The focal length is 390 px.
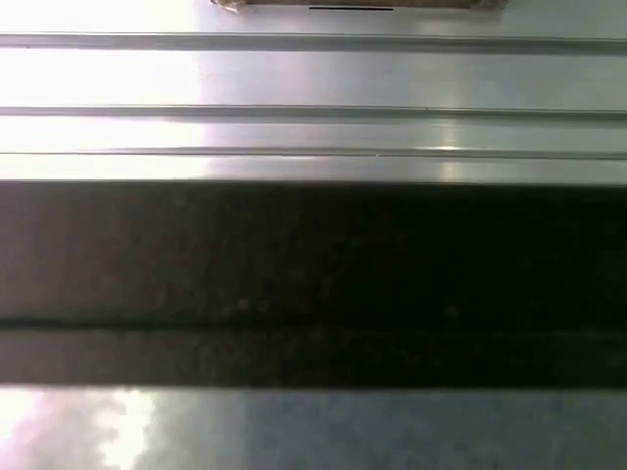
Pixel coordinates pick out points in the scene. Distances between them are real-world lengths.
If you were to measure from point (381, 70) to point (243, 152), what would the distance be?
0.280 feet

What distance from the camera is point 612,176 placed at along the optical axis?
204 mm

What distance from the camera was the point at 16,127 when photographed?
20.3 centimetres

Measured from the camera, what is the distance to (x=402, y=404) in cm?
19.5

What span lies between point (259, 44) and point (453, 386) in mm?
204

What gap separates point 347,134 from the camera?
20.6 centimetres

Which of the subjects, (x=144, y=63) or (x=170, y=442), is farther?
(x=144, y=63)

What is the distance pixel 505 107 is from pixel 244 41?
0.470ft

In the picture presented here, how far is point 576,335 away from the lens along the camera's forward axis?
0.20 m

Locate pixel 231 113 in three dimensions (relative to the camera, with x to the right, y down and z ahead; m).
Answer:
(-0.042, -0.067, 0.205)

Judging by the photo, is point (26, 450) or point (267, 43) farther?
point (267, 43)

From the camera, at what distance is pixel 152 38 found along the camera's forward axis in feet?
0.67

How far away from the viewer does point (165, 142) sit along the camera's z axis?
0.20 metres

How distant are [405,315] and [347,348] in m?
0.03

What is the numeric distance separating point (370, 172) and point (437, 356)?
10.2cm

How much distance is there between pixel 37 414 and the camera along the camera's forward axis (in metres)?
0.17

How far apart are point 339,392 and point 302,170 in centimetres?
11.4

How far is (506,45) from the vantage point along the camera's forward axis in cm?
20.7

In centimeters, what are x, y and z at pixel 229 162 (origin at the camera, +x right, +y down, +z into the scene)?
(-4.3, -4.1, 20.4)

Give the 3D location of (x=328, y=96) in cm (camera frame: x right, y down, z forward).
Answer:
(0.9, -7.5, 20.5)

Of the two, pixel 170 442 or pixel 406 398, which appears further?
pixel 406 398
